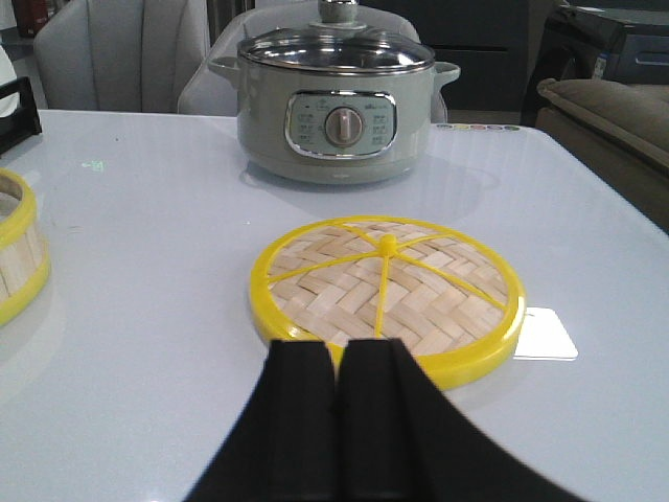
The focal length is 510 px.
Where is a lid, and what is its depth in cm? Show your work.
Pixel: (388, 289)
Endpoints: (255, 262), (522, 327)
Size in the image = sqrt((522 - 255)**2 + (327 - 262)**2) = 275 px
Physical size ~ 21.5 cm
Distance from the camera = focal length * physical size / size in the image = 510 * 21.5 / 275 = 39.9 cm
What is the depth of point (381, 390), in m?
0.096
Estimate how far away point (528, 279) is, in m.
0.465
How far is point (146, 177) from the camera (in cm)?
63.0
